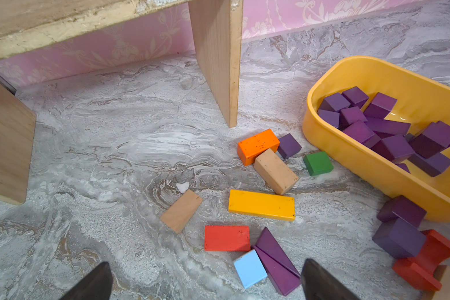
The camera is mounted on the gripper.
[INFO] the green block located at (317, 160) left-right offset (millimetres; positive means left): -168
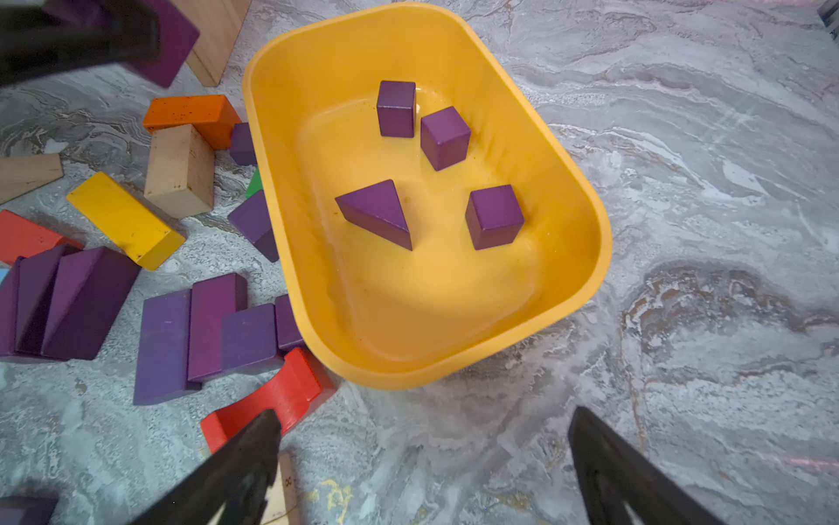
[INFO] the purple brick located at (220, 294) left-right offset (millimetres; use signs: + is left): +132
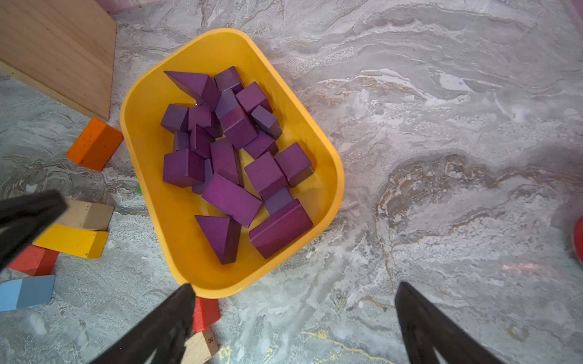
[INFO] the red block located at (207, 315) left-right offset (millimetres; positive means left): +80
